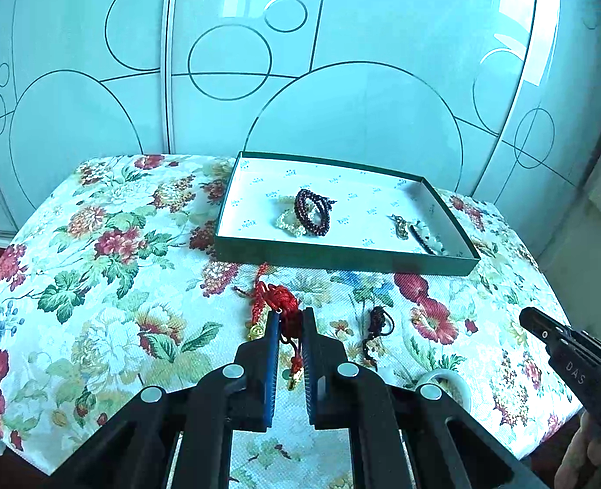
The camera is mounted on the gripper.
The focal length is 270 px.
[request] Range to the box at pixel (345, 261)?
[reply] 11.3 in
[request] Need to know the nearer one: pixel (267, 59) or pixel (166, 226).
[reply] pixel (166, 226)
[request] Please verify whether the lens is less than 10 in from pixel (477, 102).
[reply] no
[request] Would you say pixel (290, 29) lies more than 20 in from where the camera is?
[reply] no
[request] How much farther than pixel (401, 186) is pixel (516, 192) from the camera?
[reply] 6.3 in
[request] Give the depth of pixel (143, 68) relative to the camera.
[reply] 14.1 in
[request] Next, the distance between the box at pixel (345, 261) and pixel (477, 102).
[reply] 19.3 in
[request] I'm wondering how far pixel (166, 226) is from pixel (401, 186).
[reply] 15.6 in
